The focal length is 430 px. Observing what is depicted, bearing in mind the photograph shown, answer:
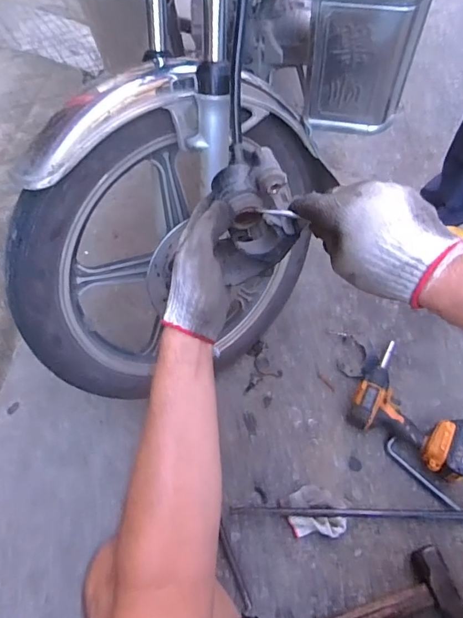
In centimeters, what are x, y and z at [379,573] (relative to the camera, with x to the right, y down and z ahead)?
(27.6, 49.2, 81.2)

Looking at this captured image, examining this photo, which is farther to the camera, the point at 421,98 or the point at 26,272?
the point at 421,98

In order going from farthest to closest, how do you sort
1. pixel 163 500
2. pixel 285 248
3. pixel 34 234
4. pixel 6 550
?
pixel 6 550 → pixel 34 234 → pixel 285 248 → pixel 163 500

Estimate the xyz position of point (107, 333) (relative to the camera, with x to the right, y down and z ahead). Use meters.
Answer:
(-0.318, 0.061, 1.108)

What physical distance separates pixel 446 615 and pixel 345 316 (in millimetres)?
608

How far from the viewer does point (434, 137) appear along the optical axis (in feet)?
4.482

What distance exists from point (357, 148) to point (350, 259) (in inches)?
45.40

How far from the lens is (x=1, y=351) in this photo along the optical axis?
108.2 cm

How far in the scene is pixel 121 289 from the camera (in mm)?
1121

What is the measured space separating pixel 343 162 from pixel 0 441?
1.198 m

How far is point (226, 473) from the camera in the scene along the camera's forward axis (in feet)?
2.994

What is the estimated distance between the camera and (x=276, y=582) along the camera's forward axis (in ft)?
2.680

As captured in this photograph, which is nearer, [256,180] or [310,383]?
[256,180]

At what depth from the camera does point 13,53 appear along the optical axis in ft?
5.092

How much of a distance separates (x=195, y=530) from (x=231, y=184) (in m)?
0.305

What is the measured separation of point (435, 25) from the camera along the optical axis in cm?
171.8

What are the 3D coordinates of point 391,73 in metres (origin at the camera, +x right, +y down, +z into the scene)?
(0.305, -0.447, 0.784)

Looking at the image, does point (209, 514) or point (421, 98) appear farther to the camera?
point (421, 98)

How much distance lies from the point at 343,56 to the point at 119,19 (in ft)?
1.396

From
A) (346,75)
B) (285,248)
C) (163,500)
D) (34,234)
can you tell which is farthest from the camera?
(346,75)

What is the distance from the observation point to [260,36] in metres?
0.870

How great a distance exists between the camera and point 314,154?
78.0cm

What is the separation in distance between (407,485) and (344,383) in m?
0.235
